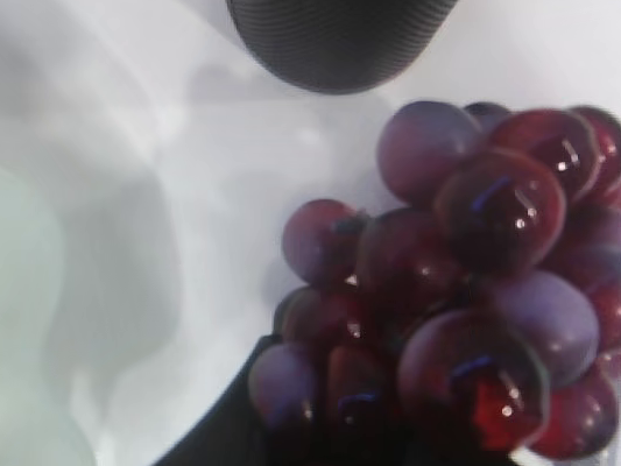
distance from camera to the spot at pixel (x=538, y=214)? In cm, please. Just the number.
8.3
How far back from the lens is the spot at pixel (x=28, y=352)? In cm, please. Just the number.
20.5
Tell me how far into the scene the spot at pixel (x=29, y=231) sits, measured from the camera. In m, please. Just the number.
0.204
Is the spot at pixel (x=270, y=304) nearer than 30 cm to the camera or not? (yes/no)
Yes
